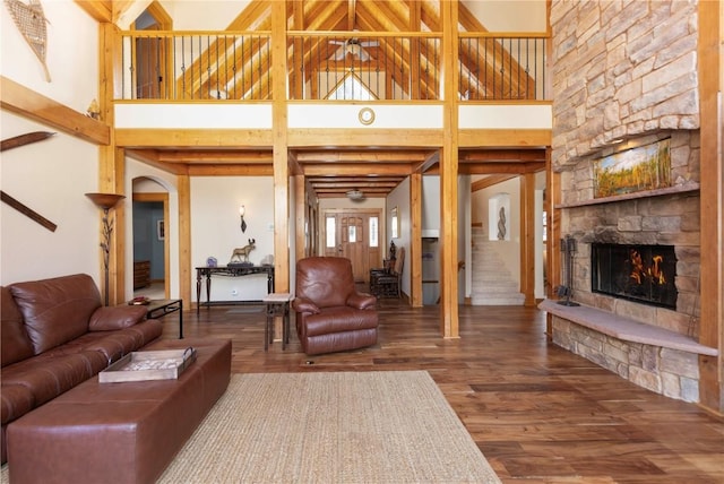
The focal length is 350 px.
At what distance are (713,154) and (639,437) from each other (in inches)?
78.5

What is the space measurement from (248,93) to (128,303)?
17.0ft

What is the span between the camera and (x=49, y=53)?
134 inches

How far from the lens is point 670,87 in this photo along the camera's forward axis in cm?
273

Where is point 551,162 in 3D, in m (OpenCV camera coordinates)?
(2.37, -1.00, 4.41)

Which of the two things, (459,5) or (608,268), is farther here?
(459,5)

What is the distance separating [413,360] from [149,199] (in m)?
5.58

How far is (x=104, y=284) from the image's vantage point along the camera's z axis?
4211mm

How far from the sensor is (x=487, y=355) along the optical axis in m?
3.77

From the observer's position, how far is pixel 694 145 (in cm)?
266

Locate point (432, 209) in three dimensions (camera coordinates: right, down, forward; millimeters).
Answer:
(1409, -642, 7031)

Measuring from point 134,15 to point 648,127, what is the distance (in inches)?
223

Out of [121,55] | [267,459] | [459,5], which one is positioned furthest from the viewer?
[459,5]

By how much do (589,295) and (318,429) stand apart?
3.26 m

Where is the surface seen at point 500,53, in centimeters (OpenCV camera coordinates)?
(200, -272, 510)

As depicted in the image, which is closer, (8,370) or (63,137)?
(8,370)

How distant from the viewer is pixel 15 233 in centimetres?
300

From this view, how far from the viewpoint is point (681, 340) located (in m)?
2.62

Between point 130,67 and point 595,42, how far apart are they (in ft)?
17.9

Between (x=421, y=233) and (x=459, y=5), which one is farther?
(x=421, y=233)

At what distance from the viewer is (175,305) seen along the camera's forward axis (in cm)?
451

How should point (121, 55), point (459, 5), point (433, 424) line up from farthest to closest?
point (459, 5)
point (121, 55)
point (433, 424)

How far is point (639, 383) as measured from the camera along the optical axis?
3.01 metres
